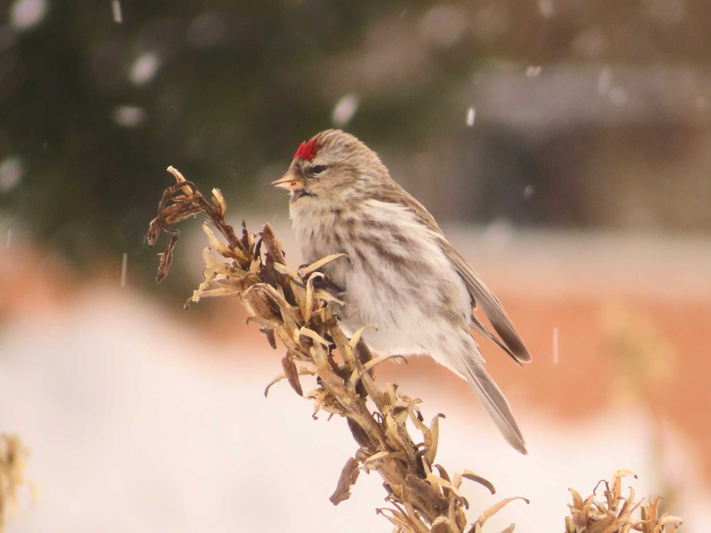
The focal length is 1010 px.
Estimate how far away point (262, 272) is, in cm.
32.3
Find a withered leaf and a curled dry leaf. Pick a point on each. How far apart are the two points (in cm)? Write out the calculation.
Withered leaf: pixel (166, 260), depth ≈ 31.7 cm
Curled dry leaf: pixel (345, 481), depth ≈ 33.1 cm
Gap across the image ≈ 9.2 cm
Depth gap = 33.1 − 31.7 = 1.4 cm
Straight-line distance = √(gap across the image² + depth gap²) = √(9.2² + 1.4²) = 9.3 cm
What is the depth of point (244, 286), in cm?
32.1
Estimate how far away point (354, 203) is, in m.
0.48
